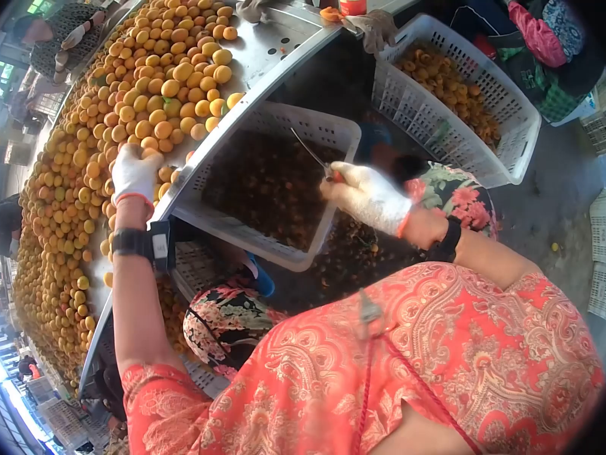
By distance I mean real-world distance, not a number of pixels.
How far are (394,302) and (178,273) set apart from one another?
24.38 inches

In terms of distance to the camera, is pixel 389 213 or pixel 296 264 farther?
pixel 296 264

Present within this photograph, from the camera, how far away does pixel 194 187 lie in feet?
2.53

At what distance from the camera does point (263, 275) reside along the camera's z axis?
789mm

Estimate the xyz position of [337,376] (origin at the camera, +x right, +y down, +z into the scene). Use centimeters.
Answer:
(3.2, 13.1, 17.2)

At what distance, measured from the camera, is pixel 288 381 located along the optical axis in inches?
7.03

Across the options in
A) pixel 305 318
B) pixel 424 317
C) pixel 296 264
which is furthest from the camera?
pixel 296 264

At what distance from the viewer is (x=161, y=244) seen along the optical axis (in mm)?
269

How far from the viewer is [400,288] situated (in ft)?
0.74

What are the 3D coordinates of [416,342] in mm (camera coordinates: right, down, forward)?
(102, 101, 169)

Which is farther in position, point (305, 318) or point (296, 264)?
point (296, 264)

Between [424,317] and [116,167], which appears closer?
[424,317]

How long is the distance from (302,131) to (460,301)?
60.5cm

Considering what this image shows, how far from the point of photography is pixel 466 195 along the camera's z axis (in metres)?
0.28

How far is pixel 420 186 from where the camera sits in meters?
0.38

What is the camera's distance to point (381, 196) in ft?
0.88

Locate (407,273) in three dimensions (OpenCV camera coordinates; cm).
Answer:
(12.4, 5.4, 25.0)

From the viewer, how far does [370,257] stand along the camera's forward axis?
2.398ft

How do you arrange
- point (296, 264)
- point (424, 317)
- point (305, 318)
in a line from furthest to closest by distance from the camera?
1. point (296, 264)
2. point (305, 318)
3. point (424, 317)

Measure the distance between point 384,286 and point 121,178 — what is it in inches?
15.14

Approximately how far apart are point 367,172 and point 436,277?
0.15 meters

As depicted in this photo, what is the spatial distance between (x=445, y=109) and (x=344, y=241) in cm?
49.9

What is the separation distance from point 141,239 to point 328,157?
21.55 inches
